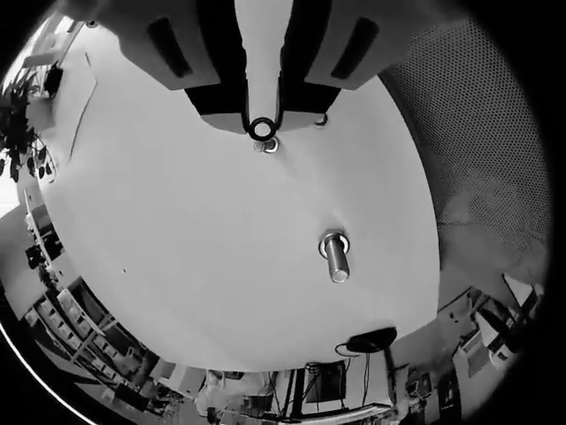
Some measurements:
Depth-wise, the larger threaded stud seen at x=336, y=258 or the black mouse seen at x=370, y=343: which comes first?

In the depth comparison of the larger threaded stud seen at x=336, y=258 and the black mouse seen at x=370, y=343, the closer one is the larger threaded stud.

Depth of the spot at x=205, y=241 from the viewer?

The camera's distance to the spot at x=205, y=241 comes out to 24.9 centimeters.

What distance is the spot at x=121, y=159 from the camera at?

The spot at x=121, y=159 sits 22.3 centimeters from the camera.

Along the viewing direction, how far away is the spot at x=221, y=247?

The range from the camera to the spot at x=221, y=247 is 24.8 centimeters.

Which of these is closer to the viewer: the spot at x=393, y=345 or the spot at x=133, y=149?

Out of the spot at x=393, y=345 and the spot at x=133, y=149, closest to the camera is the spot at x=133, y=149.

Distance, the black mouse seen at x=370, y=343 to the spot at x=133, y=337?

A straight line from the black mouse seen at x=370, y=343 to the spot at x=133, y=337 would be 501.6 centimeters long.

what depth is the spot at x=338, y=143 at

From the viewpoint of this photo, the spot at x=338, y=143 is 17.3 centimeters away.

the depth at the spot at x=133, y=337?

The camera depth at the spot at x=133, y=337 is 277.4 centimeters.

